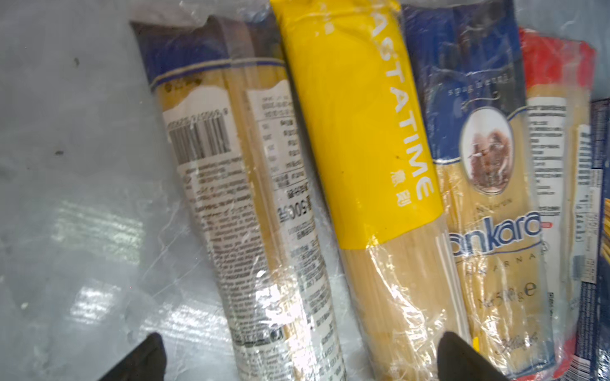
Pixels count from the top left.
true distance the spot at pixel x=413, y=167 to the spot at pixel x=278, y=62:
10.2 centimetres
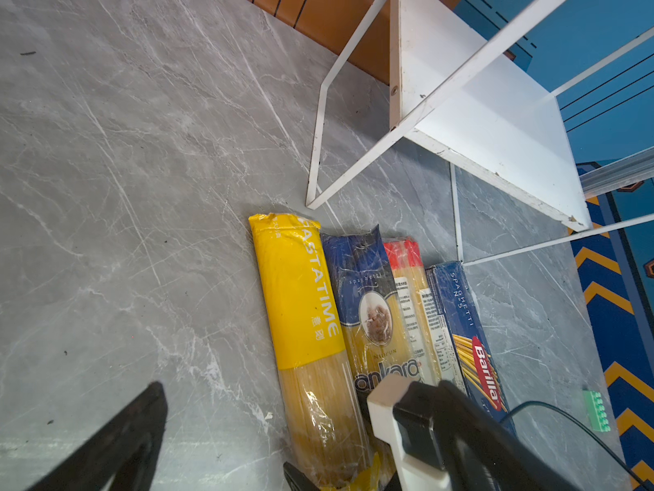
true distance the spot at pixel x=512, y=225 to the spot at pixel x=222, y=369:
60.6 centimetres
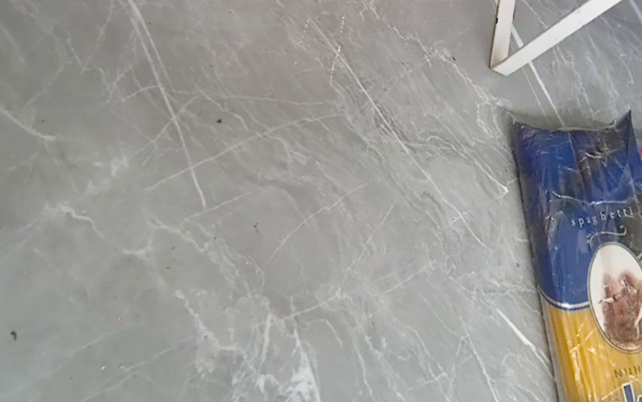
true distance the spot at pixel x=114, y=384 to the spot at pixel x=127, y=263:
4.5 centimetres
